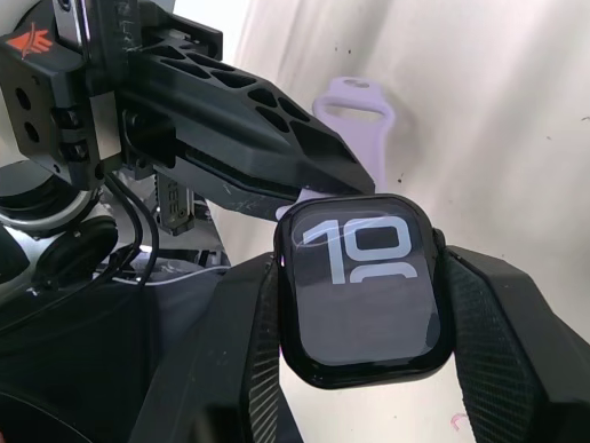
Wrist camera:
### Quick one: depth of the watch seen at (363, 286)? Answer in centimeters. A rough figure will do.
Looks like 9 cm.

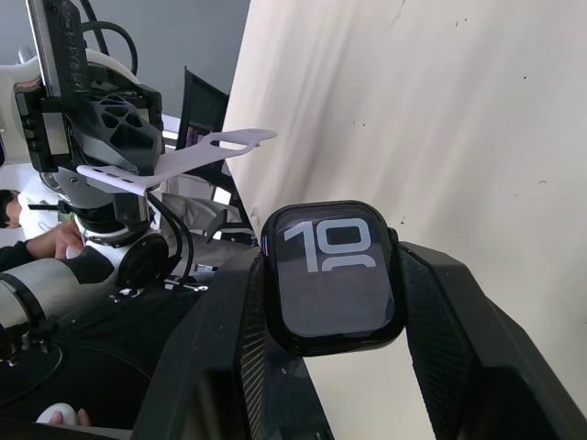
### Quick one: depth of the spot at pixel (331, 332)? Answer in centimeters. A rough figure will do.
Looks like 8 cm.

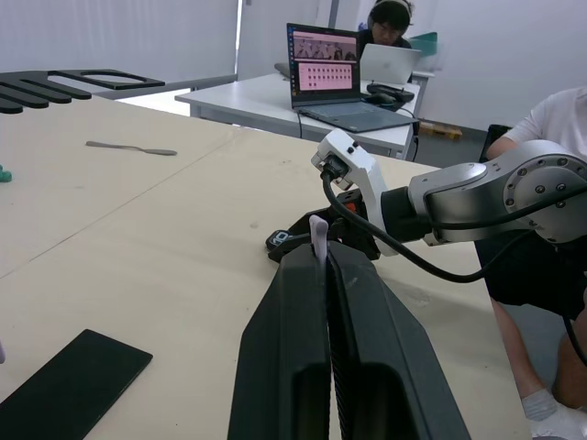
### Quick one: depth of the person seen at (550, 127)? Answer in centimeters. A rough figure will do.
Looks like 92 cm.

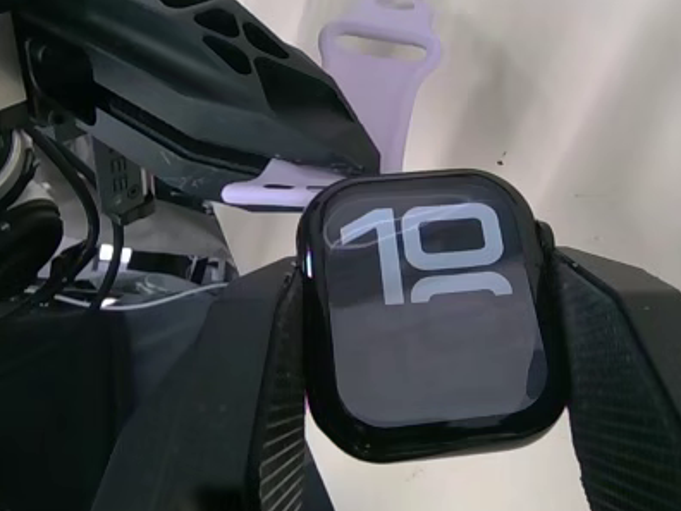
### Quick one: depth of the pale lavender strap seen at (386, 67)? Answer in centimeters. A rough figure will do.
Looks like 14 cm.

